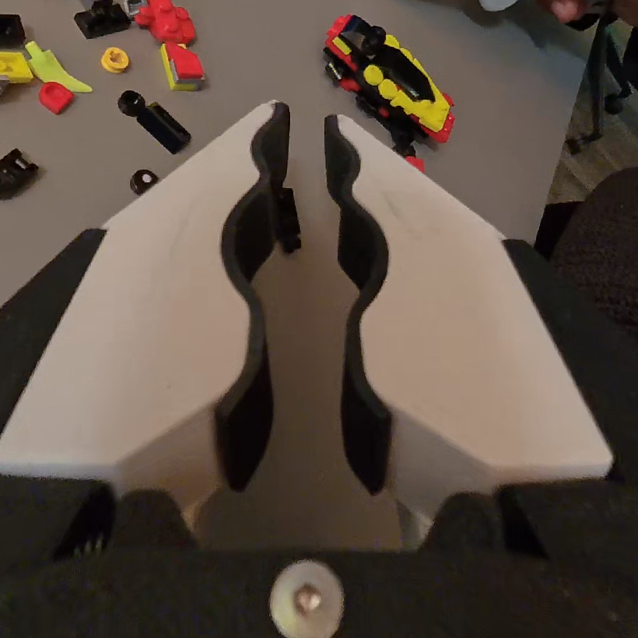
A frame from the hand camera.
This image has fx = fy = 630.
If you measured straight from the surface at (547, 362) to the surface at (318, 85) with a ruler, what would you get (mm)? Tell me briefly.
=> They're about 186 millimetres apart.
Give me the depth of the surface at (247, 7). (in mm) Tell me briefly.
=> Looks like 223 millimetres.
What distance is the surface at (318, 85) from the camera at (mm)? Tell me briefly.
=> Approximately 235 millimetres.
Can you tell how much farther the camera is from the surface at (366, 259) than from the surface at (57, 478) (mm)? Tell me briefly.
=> 35 millimetres.
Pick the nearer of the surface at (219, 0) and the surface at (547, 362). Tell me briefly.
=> The surface at (547, 362), I think.
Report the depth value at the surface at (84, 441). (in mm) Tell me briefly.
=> Its depth is about 71 millimetres.
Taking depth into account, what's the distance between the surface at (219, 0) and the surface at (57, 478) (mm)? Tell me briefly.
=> Somewhere around 199 millimetres.
